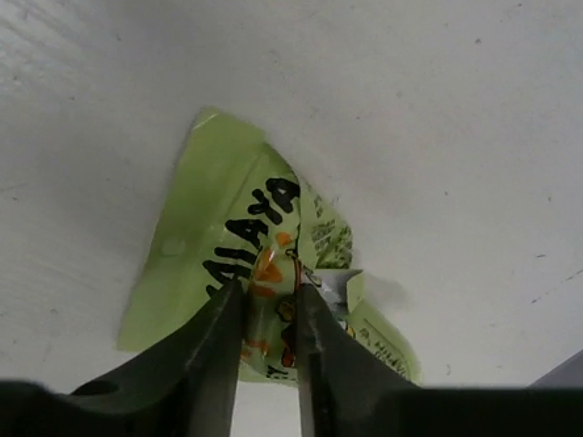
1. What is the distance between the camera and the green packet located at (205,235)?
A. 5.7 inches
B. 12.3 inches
A.
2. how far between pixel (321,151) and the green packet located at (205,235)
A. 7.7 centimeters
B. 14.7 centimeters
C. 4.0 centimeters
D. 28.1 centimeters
C.
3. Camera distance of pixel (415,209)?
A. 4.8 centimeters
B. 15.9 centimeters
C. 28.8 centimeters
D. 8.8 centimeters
B.
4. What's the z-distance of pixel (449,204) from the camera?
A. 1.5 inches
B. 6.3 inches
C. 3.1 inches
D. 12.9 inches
B.
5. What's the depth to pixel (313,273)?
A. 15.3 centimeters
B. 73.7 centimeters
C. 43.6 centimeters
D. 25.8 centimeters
A.
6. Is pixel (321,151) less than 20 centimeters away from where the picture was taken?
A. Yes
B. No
A.
